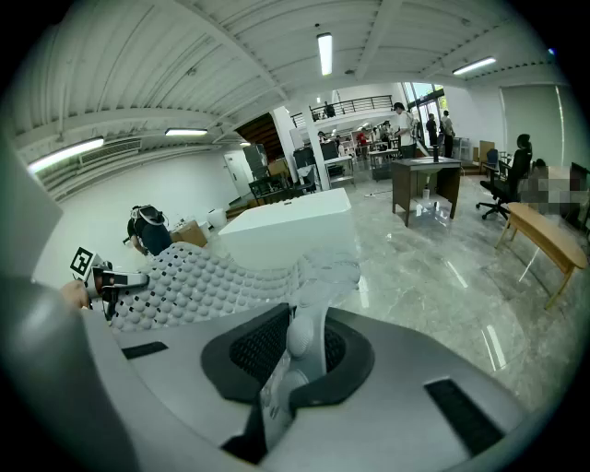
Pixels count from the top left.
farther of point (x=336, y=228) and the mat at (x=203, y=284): point (x=336, y=228)
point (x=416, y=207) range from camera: 1.7 m
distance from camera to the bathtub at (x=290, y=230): 1.2 m
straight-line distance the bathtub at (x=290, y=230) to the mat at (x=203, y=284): 1.0 m
